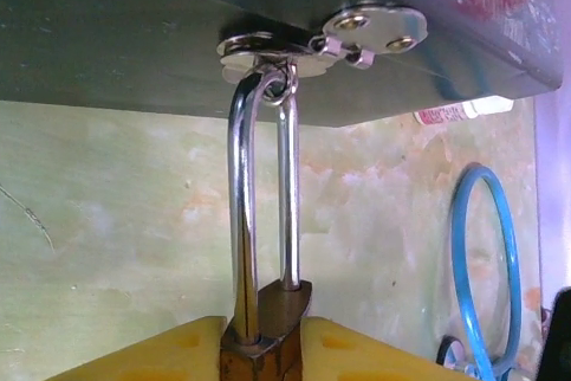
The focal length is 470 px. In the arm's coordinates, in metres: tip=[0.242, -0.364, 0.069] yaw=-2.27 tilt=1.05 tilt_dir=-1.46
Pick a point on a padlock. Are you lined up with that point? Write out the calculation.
Padlock: at (260, 346)
Spot straight below the gripper: (261, 314)
Error right in the image ≈ -0.014 m
Error up in the image ≈ -0.004 m
Image right, in the arm's axes = (cos(yaw), sin(yaw)) = (cos(-2.27), sin(-2.27)) = (-0.644, -0.765)
Image up, in the arm's axes = (-sin(yaw), cos(yaw)) = (0.765, -0.644)
Move = error right × image right + error up × image up = -0.014 × (-0.644, -0.765) + (-0.004) × (0.765, -0.644) = (0.006, 0.013) m
New position = tip + move = (0.242, -0.364) + (0.006, 0.013) = (0.248, -0.351) m
Length of the move = √(0.006² + 0.013²) = 0.014 m
Lined up (within 0.02 m)? 0.014 < 0.02, so yes
